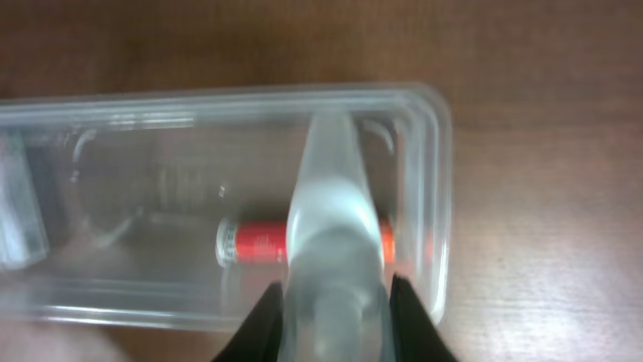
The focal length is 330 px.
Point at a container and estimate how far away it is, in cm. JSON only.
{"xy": [153, 165], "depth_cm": 29.0}
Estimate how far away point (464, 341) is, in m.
0.280
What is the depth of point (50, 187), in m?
0.308
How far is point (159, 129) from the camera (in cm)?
28.4
